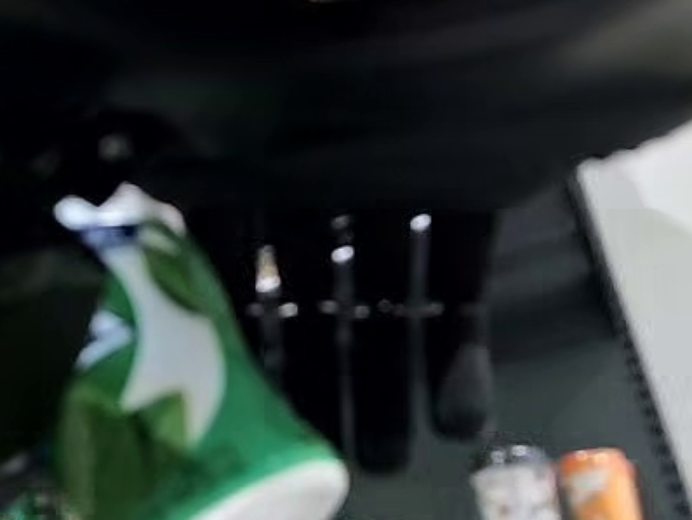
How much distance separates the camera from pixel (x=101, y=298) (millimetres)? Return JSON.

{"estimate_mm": 73}

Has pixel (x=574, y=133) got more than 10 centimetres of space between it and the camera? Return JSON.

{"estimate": false}

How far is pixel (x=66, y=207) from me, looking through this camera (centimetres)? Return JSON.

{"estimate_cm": 7.5}

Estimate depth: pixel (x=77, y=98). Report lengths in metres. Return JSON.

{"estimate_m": 0.061}

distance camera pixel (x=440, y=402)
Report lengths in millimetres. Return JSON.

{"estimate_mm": 107}

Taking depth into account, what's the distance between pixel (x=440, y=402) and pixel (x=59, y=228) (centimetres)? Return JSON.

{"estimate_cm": 7.5}

